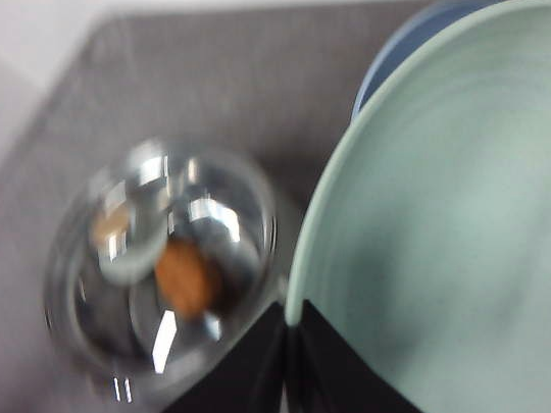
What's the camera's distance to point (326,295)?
13.3 cm
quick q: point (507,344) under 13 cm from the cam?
No
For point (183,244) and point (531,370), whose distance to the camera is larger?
Point (183,244)
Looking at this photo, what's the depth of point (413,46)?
35.8 cm
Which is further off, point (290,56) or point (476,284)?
Point (290,56)
